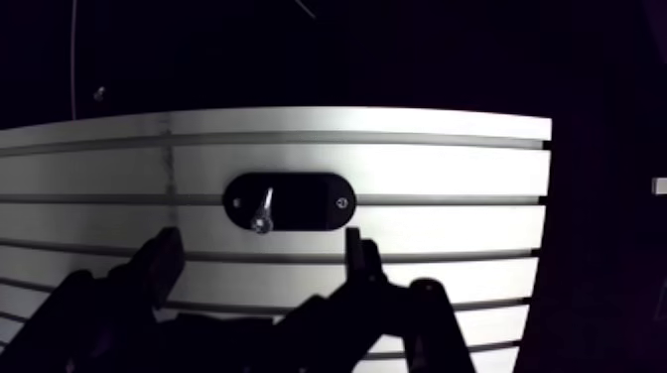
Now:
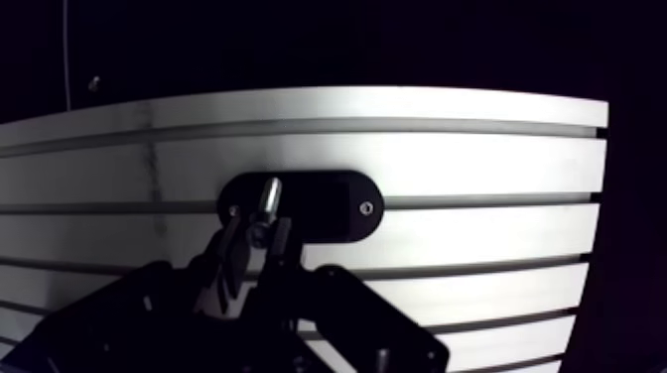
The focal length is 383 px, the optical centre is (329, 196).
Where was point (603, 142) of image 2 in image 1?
[548, 153]
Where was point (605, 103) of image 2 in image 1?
[549, 120]
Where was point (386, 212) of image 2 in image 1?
[358, 207]
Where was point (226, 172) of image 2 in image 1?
[231, 171]
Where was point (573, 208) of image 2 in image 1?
[521, 209]
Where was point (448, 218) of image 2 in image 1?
[411, 214]
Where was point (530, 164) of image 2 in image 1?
[482, 170]
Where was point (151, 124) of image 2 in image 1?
[170, 131]
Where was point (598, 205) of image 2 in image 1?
[543, 207]
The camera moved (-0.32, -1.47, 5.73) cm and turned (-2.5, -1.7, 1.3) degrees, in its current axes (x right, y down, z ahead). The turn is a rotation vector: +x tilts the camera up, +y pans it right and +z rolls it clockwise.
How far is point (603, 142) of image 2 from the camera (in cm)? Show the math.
Match in image 1: (548, 153)
Lens distortion: too large to triangulate
Estimated depth ≈ 23.0 cm
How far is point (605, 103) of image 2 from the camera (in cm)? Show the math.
Match in image 1: (549, 120)
Lens distortion: too large to triangulate
Estimated depth ≈ 22.2 cm
